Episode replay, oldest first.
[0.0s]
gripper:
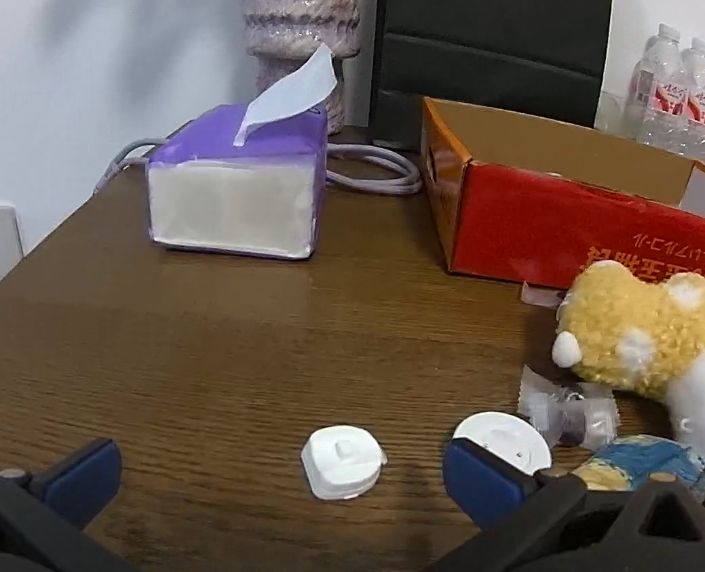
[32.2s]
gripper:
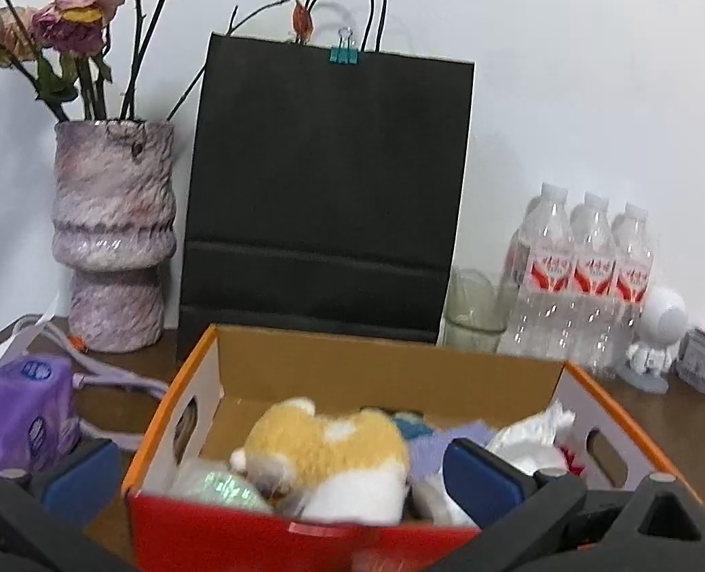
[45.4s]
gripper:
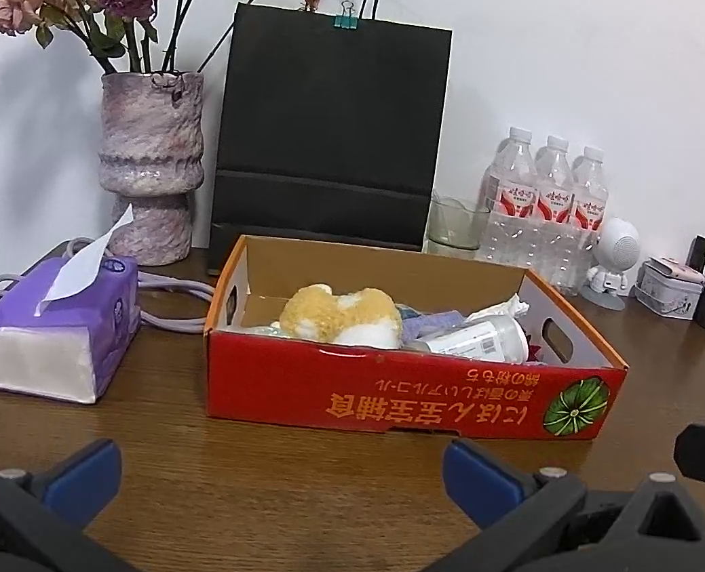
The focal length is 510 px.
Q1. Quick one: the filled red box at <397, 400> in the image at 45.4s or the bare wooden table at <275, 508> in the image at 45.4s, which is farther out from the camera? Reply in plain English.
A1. The filled red box is more distant.

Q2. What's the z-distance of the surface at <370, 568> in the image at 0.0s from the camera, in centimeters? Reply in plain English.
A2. That's 14.3 centimetres.

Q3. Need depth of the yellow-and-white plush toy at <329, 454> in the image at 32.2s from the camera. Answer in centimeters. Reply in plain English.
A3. Approximately 28.1 centimetres.

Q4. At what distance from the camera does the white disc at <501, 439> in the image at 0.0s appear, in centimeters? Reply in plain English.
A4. The camera is 18.4 centimetres from the white disc at <501, 439> in the image at 0.0s.

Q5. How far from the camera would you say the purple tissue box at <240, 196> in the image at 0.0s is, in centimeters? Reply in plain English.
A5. That's 28.2 centimetres.

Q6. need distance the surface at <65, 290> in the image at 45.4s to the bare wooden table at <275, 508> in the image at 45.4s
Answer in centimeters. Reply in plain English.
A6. ~20.9 centimetres

